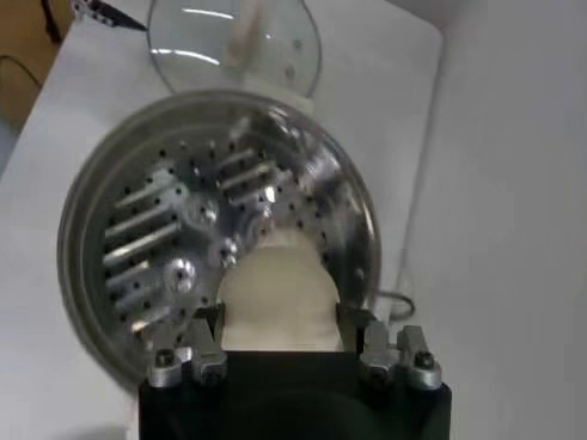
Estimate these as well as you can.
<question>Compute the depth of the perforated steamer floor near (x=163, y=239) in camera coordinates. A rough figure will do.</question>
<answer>40cm</answer>
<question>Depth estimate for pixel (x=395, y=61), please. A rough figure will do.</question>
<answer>72cm</answer>
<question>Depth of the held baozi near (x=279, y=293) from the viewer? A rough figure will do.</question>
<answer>21cm</answer>
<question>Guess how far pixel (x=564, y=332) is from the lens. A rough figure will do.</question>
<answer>38cm</answer>
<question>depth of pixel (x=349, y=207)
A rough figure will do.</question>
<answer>41cm</answer>
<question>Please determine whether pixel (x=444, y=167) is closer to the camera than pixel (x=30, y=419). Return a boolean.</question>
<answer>false</answer>
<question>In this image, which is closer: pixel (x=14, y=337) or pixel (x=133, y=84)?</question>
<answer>pixel (x=14, y=337)</answer>
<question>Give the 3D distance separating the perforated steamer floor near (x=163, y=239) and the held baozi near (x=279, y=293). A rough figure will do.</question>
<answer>22cm</answer>
